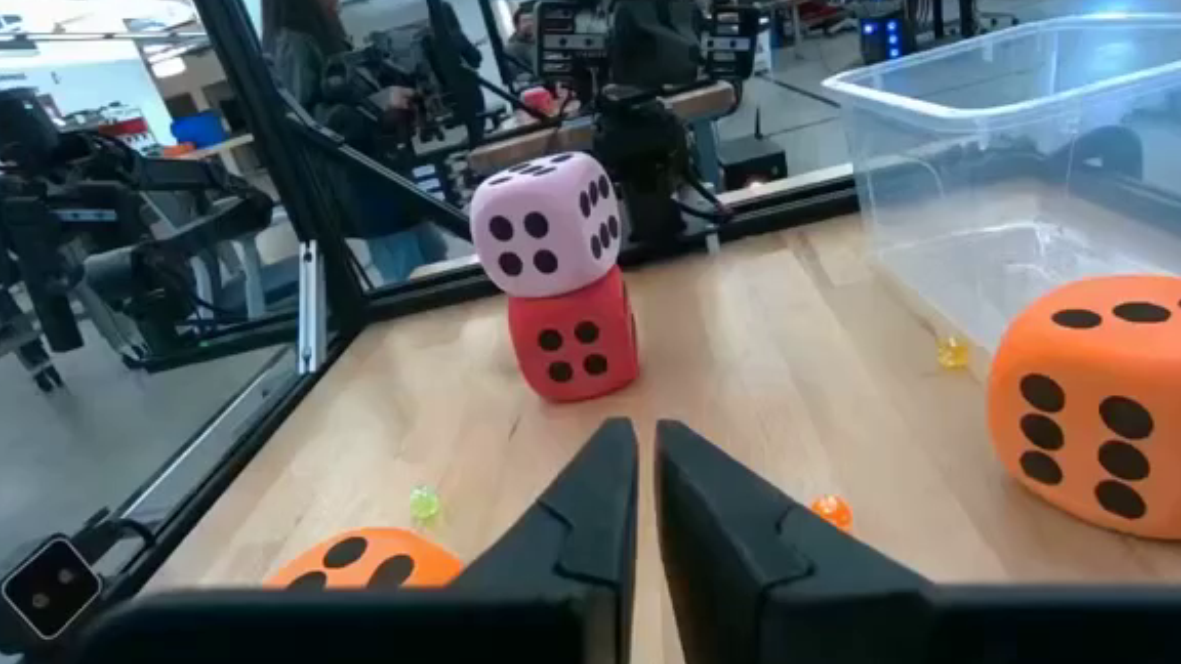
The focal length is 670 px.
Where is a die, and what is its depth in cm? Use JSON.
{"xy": [1116, 380], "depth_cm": 23.8}
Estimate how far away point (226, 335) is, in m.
0.80
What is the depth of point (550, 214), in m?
0.42
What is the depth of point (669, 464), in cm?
9.2
